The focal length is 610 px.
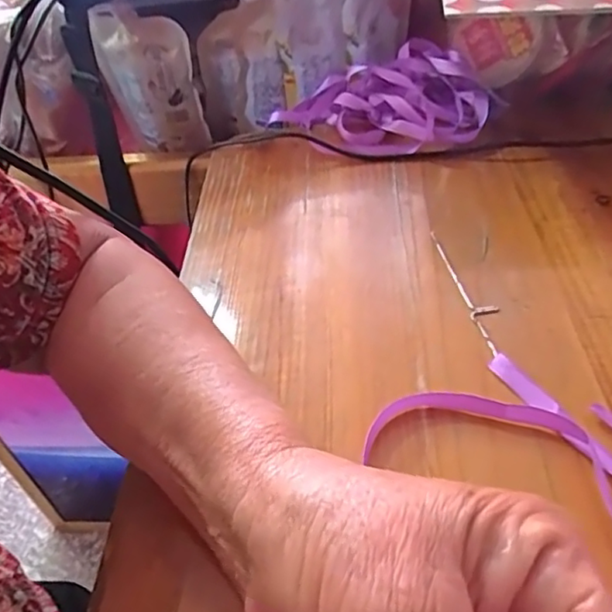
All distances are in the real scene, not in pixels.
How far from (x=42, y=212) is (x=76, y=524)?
910mm

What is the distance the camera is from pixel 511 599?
4.99 inches

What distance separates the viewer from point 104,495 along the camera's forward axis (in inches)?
39.95

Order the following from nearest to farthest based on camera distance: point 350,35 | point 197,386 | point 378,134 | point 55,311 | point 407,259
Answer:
point 197,386, point 55,311, point 407,259, point 378,134, point 350,35

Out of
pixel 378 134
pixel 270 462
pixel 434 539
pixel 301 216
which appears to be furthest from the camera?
pixel 378 134

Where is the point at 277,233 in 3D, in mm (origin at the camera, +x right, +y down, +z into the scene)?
(-18, -47, 400)

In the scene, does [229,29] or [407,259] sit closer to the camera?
[407,259]

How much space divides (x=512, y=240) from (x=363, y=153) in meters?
0.142

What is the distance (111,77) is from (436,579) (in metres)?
0.553

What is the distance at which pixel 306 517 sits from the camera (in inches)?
5.64

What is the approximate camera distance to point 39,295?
275 mm

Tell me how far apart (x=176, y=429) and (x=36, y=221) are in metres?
0.124

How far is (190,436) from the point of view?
204mm

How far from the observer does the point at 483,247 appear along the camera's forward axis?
1.211 ft

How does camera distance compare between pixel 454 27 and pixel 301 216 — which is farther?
pixel 454 27

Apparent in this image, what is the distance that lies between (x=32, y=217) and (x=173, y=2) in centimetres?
30.6

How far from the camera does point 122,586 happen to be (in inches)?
9.45

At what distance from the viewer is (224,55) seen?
545 mm

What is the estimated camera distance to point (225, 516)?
171mm

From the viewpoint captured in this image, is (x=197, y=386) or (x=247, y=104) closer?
(x=197, y=386)

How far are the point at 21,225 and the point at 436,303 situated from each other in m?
0.209

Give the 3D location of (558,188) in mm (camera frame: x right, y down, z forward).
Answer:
(168, -78, 400)

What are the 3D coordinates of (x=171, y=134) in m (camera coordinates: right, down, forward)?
(-0.125, -0.160, 0.579)
